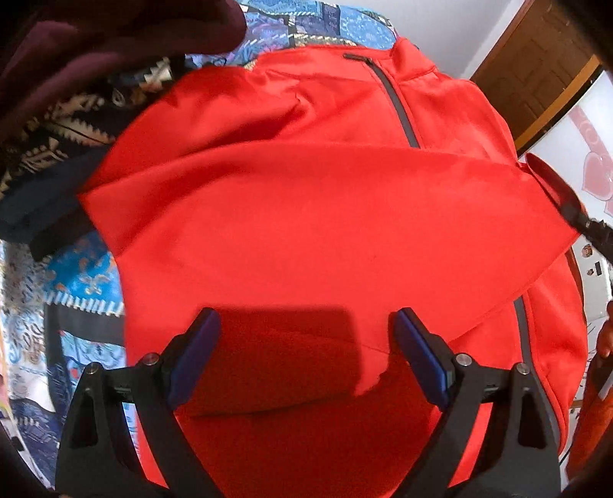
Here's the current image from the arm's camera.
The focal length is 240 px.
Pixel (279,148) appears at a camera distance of 15 cm.
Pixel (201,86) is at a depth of 11 cm.
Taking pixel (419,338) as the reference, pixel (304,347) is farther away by 3 cm.
